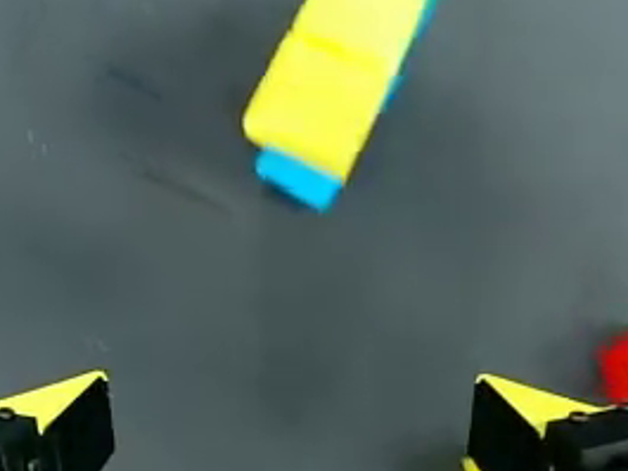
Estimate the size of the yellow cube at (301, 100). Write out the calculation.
Physical size ≈ 3.2 cm
Endpoints: (262, 81), (369, 133)
Size in the image = √((369 - 262)² + (133 - 81)²) = 119 px
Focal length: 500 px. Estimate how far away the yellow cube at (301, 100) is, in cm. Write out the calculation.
Distance = focal length × physical size / size in the image = 500 × 3.2 / 119 = 13.4 cm
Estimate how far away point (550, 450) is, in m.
0.066
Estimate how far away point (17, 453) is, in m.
0.064
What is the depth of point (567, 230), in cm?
20.5
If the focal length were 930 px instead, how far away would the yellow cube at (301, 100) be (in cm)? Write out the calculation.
Distance = focal length × physical size / size in the image = 930 × 3.2 / 119 = 25.0 cm
